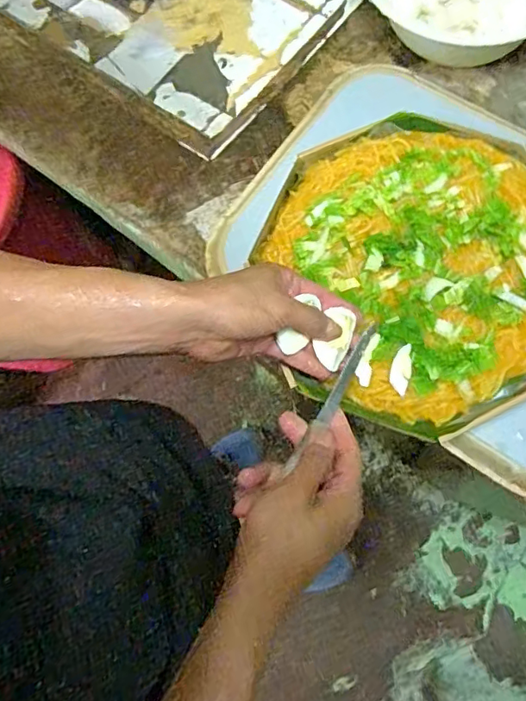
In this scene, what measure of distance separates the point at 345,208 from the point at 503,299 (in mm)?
174

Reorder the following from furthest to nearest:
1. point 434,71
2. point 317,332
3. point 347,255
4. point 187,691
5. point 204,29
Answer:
point 204,29 → point 434,71 → point 347,255 → point 317,332 → point 187,691

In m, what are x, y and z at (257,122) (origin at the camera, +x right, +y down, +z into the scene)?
(-0.006, -0.277, 0.607)

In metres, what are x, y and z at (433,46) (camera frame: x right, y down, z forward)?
(0.185, -0.337, 0.511)

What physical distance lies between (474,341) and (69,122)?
0.541 m

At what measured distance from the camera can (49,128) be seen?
0.657 metres

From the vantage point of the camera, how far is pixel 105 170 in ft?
2.064

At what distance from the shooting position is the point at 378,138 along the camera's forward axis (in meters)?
0.512

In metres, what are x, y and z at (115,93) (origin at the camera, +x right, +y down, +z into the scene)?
(-0.180, -0.325, 0.654)

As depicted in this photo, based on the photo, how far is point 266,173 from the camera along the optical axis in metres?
0.575

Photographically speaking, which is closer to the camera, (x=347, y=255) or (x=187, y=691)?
(x=187, y=691)

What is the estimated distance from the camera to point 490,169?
478 millimetres

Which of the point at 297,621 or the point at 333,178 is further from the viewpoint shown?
the point at 297,621

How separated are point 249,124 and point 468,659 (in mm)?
1135

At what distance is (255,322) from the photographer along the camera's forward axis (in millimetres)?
386

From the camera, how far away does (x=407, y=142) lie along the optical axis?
50.2cm

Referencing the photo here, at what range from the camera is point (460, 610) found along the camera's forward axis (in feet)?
3.826

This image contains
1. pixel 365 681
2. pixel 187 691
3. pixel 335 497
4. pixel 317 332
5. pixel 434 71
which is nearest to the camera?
pixel 187 691

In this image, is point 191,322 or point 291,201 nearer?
point 191,322

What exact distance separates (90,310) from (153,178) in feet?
1.017

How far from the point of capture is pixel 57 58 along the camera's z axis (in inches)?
26.70

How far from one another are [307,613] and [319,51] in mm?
1101

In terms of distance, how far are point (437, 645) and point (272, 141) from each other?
1080 mm
